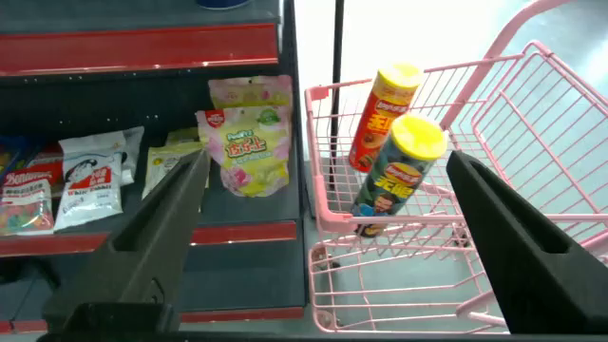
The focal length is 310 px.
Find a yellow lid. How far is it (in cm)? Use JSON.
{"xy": [416, 134], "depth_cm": 36.8}
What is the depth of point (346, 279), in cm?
107.2
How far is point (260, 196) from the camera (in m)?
0.69
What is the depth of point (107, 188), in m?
0.68
